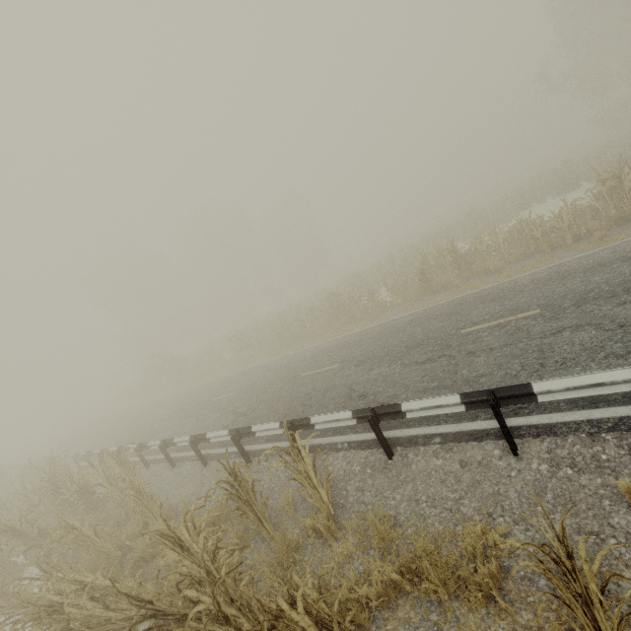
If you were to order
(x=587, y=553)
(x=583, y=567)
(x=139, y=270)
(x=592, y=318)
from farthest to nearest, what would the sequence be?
(x=139, y=270) > (x=592, y=318) > (x=587, y=553) > (x=583, y=567)

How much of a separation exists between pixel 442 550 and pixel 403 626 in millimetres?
819

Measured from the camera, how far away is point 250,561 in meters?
5.08

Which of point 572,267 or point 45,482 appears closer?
point 572,267

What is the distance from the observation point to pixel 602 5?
2484cm

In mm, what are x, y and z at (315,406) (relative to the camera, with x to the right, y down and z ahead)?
(-14, 2520, 8719)

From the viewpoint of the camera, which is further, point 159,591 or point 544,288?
point 544,288

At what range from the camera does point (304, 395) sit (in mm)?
9781

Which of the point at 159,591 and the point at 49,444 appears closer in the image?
the point at 159,591

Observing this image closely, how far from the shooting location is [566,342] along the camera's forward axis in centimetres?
576

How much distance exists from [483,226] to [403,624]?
2411 cm

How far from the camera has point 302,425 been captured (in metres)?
6.75

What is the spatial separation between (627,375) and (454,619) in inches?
127

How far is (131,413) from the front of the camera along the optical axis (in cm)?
2427

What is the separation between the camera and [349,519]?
192 inches

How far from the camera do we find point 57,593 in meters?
5.21

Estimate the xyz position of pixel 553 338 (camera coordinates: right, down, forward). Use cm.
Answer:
(456, 44, 605)

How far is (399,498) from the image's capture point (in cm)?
476

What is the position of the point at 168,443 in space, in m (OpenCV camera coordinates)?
(-4.84, 4.20, 10.37)

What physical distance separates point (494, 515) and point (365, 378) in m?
4.98

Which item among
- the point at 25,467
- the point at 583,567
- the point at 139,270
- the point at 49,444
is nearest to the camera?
the point at 583,567
